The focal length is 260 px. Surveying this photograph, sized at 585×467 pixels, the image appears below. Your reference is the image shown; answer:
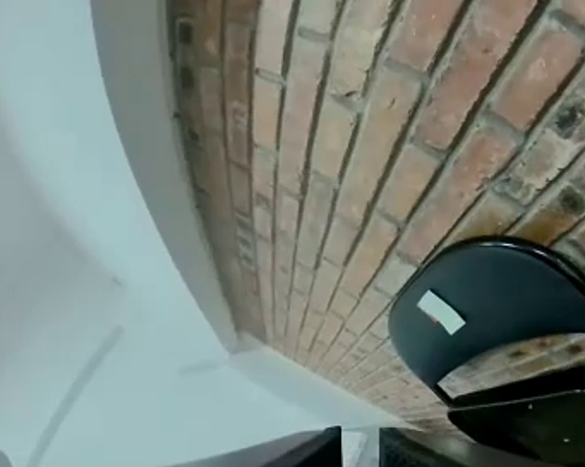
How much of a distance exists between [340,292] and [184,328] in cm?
104.9

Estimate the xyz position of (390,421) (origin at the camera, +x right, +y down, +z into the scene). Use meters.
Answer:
(0.439, 0.888, 0.962)

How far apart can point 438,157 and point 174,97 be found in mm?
428

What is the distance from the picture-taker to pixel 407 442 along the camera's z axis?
0.220 feet

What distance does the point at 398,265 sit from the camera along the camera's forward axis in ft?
1.31

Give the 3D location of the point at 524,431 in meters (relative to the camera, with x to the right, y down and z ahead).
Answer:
(0.424, 0.355, 0.266)

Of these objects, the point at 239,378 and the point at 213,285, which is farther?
the point at 239,378

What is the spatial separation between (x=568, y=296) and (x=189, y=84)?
604 mm

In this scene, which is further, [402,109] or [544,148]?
[402,109]

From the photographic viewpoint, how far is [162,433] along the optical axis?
993mm

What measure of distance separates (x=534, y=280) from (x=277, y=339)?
3.287 ft

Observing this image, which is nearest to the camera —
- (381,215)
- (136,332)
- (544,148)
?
(544,148)

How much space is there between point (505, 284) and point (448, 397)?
1.214 feet

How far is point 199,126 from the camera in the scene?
1.579 feet

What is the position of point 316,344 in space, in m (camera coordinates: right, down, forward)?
(0.074, 0.378, 0.840)

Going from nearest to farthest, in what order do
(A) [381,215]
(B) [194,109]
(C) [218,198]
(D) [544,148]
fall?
(D) [544,148], (A) [381,215], (B) [194,109], (C) [218,198]

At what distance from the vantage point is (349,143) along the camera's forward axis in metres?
0.33

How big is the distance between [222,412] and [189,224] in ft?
3.13

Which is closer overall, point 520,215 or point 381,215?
point 520,215

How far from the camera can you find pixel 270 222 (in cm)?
54.0

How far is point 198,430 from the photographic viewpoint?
1.00 metres

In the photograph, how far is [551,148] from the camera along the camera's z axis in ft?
0.59

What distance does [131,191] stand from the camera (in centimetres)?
47.5
